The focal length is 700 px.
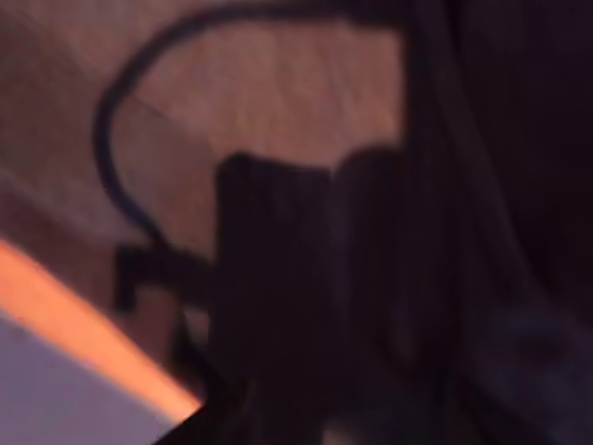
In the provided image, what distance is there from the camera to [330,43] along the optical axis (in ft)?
0.52

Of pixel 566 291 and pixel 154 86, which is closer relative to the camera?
pixel 566 291

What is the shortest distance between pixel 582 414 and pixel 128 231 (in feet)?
0.41

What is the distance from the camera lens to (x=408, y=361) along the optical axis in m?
0.17

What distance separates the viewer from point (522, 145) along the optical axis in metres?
0.15

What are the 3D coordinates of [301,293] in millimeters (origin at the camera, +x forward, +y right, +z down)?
(181, 1, 18)

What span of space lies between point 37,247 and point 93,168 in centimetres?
3.4

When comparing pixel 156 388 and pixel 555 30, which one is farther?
pixel 156 388

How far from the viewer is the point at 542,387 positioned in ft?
0.52

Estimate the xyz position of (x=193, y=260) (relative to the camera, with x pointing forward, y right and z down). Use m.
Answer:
(0.192, -0.028, 0.011)

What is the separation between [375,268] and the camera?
0.560 ft

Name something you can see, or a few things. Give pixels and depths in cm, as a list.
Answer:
- underwear (578, 182): 14.8 cm

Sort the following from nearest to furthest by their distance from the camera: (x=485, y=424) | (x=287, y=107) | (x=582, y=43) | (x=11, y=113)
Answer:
(x=485, y=424), (x=582, y=43), (x=287, y=107), (x=11, y=113)

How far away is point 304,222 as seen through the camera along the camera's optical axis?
0.17m

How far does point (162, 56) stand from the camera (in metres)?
0.18

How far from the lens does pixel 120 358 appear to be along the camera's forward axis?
21.3 cm

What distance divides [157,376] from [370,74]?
0.11 metres

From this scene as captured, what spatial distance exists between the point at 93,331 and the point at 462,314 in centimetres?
11.3
